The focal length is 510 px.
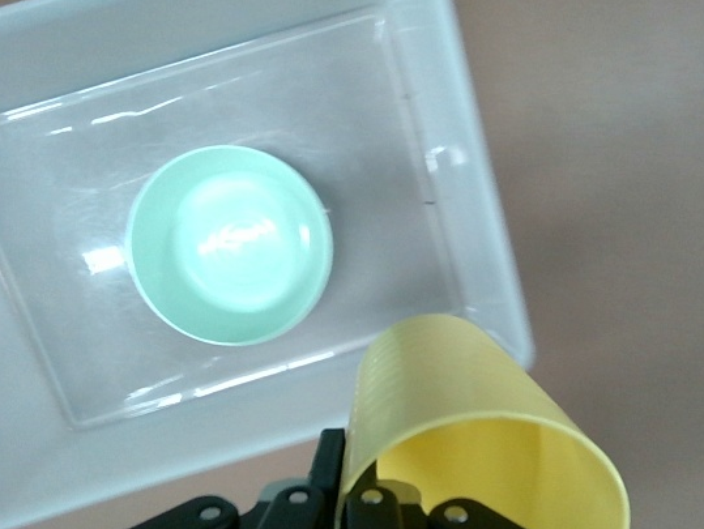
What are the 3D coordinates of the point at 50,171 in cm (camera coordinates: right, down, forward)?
(-19.6, -6.0, 34.0)

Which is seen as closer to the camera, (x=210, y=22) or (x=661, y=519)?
(x=210, y=22)

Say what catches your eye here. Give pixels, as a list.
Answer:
- clear box (493,229)

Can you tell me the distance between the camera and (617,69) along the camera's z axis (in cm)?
33.8

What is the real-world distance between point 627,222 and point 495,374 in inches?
10.69

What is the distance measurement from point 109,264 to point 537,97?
31.0cm

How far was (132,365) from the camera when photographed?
35.9cm

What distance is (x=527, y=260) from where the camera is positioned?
0.354 metres

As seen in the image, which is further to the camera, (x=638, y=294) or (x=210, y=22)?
(x=638, y=294)

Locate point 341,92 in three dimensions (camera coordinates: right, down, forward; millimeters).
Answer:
(-6, -113, 337)

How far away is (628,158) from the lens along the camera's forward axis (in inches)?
13.62

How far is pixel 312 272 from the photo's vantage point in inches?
13.82

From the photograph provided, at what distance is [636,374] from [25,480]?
1.373ft

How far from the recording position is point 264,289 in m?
0.354

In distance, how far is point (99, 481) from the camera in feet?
0.924

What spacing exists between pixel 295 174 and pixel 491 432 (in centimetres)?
21.0

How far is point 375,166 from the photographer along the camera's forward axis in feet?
1.128
